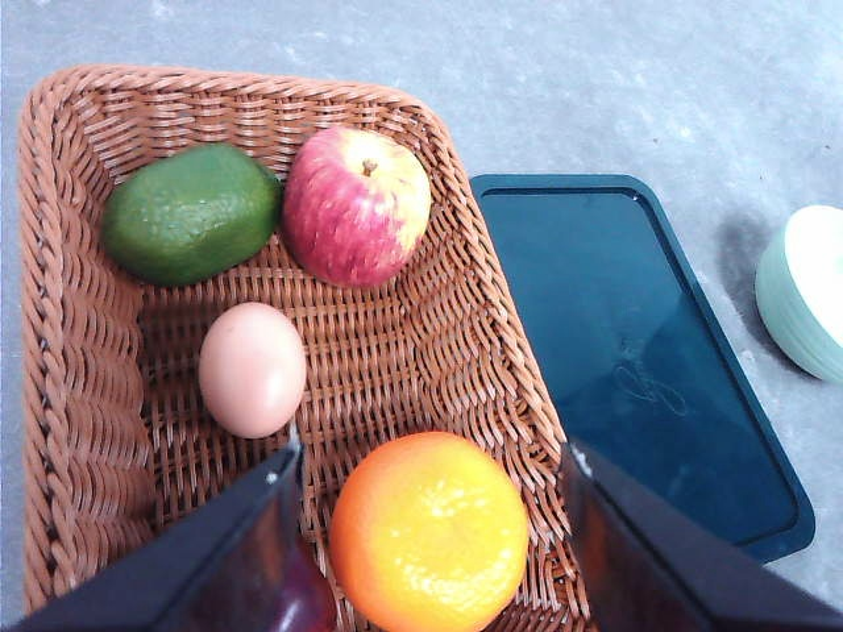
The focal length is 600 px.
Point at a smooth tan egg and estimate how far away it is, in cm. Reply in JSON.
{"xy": [252, 370], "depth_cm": 24.4}
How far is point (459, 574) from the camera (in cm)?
21.4
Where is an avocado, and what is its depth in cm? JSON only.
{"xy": [191, 212], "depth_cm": 25.5}
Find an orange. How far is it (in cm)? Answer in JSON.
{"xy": [431, 531], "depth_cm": 21.8}
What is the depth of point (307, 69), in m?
0.41
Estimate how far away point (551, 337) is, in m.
0.36
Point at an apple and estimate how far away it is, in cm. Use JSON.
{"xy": [357, 203], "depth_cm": 26.7}
